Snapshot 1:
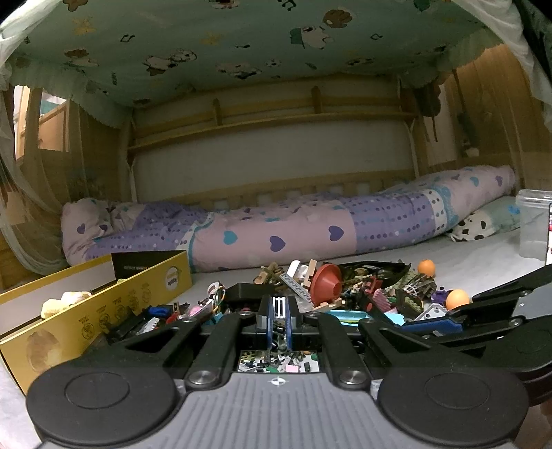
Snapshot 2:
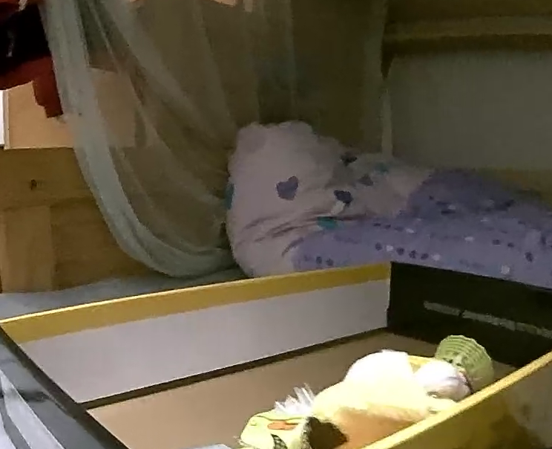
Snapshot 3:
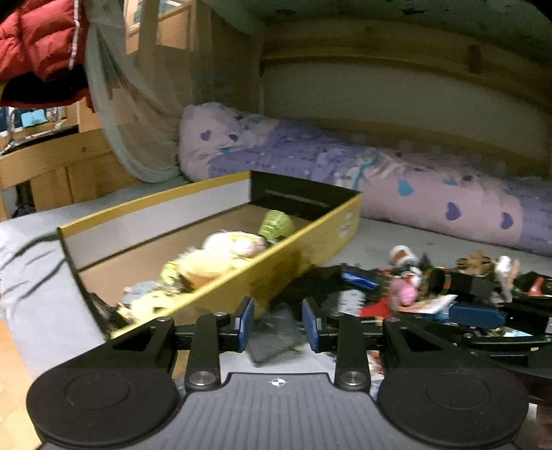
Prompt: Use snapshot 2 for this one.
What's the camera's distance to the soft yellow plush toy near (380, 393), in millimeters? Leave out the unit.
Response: 263

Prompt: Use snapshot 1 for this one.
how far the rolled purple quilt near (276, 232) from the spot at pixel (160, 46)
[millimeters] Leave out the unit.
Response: 871

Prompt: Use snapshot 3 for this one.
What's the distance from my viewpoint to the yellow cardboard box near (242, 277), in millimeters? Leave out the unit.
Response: 262

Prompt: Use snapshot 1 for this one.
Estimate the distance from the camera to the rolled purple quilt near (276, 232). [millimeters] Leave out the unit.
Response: 726

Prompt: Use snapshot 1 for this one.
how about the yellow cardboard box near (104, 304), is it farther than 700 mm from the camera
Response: no

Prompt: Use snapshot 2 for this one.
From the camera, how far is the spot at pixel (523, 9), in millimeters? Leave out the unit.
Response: 1366

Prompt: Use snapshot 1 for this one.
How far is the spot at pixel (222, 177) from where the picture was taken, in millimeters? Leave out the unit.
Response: 1569

